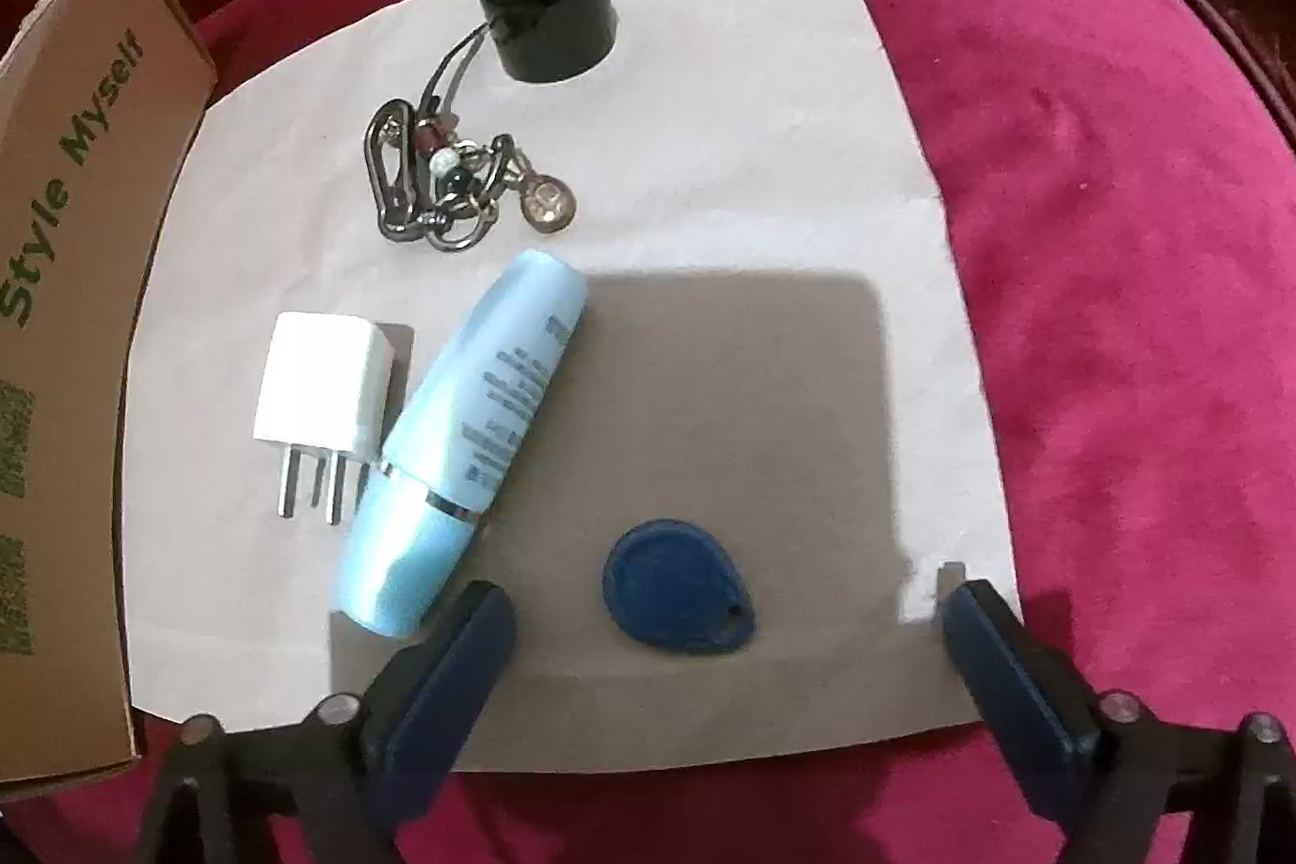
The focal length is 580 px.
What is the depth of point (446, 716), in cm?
7.6
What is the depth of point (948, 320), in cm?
13.4
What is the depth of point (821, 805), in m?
0.106
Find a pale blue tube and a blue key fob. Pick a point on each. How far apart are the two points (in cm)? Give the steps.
Pale blue tube: pixel (466, 455), depth ~ 10.2 cm
Blue key fob: pixel (678, 586), depth ~ 11.4 cm
Offset in the image plane ~ 4.8 cm
Depth offset = 11.4 - 10.2 = 1.2 cm
Total distance = sqrt(offset in the image plane**2 + depth offset**2) = sqrt(4.8**2 + 1.2**2) = 4.9 cm
